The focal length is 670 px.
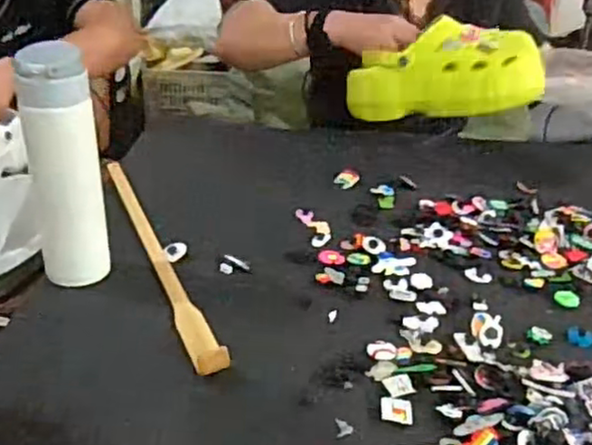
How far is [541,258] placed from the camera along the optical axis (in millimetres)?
755

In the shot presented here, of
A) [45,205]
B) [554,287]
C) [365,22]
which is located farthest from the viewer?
[365,22]

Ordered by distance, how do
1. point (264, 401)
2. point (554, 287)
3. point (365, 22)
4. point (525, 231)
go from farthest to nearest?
point (365, 22) → point (525, 231) → point (554, 287) → point (264, 401)

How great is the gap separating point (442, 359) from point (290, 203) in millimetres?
352

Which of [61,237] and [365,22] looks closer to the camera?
[61,237]

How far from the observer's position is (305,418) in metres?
0.519

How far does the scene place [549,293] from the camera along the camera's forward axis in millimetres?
698

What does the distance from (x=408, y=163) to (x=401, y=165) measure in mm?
12

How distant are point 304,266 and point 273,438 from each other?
0.253 meters

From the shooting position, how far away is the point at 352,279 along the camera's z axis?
69.9cm

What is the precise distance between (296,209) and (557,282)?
319mm

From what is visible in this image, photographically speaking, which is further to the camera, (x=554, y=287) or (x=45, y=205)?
(x=554, y=287)

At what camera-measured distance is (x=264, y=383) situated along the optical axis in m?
0.546

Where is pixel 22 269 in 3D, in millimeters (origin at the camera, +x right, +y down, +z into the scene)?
(-298, 52, 725)

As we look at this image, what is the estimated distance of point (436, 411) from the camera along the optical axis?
0.528 metres

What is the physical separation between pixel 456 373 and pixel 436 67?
44.4 cm

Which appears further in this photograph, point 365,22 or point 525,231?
point 365,22

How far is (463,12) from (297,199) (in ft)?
2.054

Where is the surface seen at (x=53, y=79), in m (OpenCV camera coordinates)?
(-0.210, -0.124, 0.580)

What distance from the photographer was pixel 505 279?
28.33 inches

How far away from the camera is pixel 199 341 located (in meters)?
0.582

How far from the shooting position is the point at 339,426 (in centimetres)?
51.3

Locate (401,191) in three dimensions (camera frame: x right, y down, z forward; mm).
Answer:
(144, -42, 920)
